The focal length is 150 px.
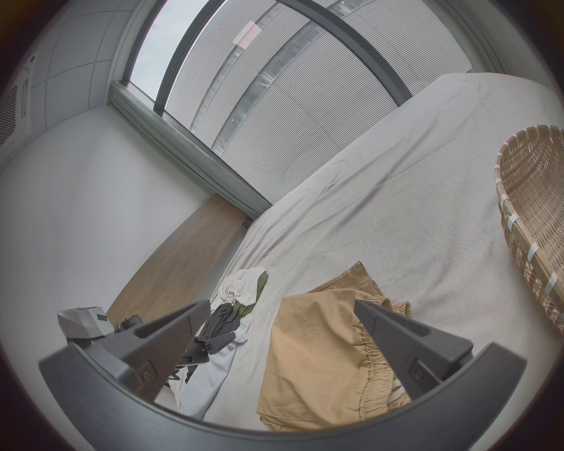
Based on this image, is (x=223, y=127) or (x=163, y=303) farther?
(x=223, y=127)

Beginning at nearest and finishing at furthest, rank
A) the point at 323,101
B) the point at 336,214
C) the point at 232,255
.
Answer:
the point at 336,214 → the point at 323,101 → the point at 232,255

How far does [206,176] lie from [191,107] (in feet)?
2.278

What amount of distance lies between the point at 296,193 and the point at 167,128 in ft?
4.304

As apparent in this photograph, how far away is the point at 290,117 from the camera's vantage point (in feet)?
3.199

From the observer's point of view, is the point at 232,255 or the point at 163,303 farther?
the point at 232,255

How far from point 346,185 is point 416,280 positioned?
0.420m

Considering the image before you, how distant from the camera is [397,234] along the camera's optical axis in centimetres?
23.7

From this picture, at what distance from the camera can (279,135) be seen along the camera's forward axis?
42.52 inches

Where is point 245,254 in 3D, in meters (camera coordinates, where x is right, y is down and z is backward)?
(-0.222, 0.173, -0.916)

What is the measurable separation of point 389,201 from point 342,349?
12.20 inches

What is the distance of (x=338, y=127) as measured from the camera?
3.036 feet

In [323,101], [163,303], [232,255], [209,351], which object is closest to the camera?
[209,351]

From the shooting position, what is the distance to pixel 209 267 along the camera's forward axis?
3.359 ft

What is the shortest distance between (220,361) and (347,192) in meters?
0.669

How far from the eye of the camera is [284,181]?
1297 mm

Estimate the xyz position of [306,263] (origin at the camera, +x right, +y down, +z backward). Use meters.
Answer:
(0.069, 0.101, -0.403)

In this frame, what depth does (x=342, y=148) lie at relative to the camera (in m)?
0.999

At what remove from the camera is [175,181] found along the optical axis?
1244 millimetres

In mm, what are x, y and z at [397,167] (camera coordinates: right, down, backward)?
(318, -161, -341)

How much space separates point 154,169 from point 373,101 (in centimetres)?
188.4

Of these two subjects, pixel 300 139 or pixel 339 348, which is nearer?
pixel 339 348

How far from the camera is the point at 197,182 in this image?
4.444 ft
